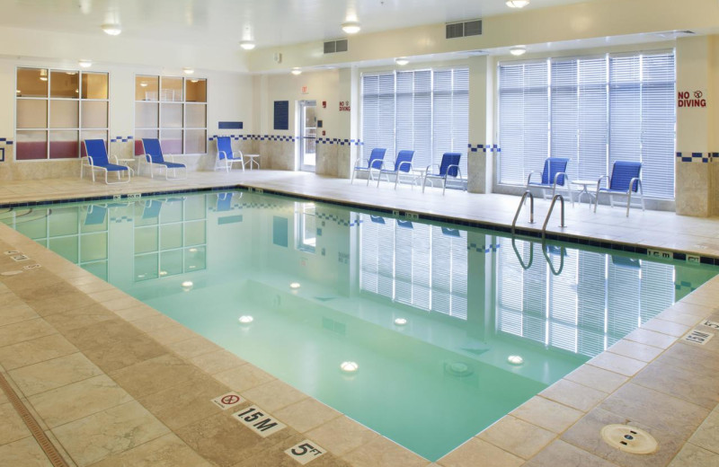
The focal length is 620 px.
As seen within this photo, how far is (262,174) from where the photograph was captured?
555 inches

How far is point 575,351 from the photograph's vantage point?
4039 mm

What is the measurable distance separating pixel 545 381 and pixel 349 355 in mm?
1217

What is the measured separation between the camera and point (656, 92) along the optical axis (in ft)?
29.6

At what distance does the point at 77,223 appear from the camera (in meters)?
8.34

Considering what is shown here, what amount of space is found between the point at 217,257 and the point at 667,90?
6760 millimetres

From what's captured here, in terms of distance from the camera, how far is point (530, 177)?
10320 millimetres

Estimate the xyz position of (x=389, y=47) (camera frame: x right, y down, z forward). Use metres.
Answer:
(0.53, -3.30, 10.99)

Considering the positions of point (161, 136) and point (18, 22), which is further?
point (161, 136)

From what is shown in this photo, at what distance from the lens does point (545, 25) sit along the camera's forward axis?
8758 millimetres

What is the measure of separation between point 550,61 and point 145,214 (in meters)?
6.83

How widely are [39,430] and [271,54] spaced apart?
477 inches

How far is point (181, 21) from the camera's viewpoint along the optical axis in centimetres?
1004

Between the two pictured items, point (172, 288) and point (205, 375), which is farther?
point (172, 288)

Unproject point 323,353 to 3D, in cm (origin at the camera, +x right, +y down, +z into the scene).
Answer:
(-24, 78, 403)

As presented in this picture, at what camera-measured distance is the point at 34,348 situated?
3.45m

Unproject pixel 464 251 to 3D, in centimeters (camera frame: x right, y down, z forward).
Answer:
(118, 20, 700)

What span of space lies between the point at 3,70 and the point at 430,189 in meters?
8.39

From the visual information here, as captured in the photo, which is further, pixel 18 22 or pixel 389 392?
pixel 18 22

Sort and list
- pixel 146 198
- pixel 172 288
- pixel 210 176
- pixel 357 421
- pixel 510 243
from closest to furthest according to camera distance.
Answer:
pixel 357 421 < pixel 172 288 < pixel 510 243 < pixel 146 198 < pixel 210 176

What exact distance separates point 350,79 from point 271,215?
16.3ft

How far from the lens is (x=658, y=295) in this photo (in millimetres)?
5188

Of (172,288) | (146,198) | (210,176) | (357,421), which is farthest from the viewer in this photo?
(210,176)
